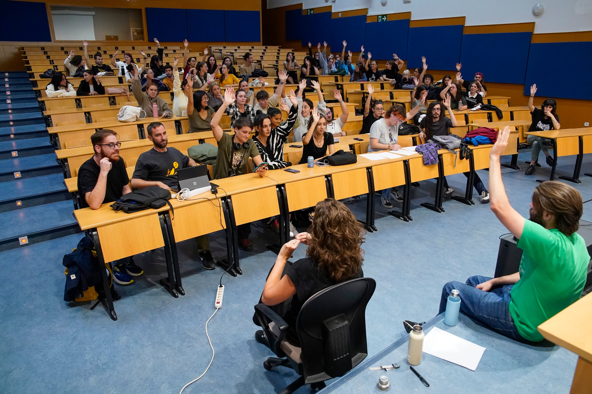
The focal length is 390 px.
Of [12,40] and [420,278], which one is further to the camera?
[12,40]

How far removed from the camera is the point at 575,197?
5.74ft

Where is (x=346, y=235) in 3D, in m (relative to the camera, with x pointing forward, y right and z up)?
(1.84, 0.24, -0.18)

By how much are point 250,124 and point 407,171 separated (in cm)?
198

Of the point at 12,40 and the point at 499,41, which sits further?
the point at 12,40

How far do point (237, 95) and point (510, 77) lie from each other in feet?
24.8

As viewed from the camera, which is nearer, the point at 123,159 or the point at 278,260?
the point at 278,260

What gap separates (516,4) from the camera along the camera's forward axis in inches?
363

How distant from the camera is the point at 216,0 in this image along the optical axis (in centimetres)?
1548

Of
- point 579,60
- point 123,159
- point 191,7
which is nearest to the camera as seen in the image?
point 123,159

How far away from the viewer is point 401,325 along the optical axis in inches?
112

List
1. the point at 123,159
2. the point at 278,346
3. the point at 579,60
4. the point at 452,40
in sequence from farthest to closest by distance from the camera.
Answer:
the point at 452,40
the point at 579,60
the point at 123,159
the point at 278,346

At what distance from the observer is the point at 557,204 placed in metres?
1.74

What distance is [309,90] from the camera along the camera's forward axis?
9.91 m

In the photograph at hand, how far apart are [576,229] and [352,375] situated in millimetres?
1208

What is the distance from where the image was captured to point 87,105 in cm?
669

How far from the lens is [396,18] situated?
39.9 feet

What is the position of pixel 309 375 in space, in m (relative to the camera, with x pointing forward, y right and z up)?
(1.90, 0.07, -0.87)

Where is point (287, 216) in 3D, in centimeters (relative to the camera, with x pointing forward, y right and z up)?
(390, -8, -20)

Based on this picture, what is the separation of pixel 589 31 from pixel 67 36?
17877 mm

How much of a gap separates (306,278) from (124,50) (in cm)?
1387

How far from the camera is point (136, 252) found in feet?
10.2

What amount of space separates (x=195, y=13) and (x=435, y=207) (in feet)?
44.5
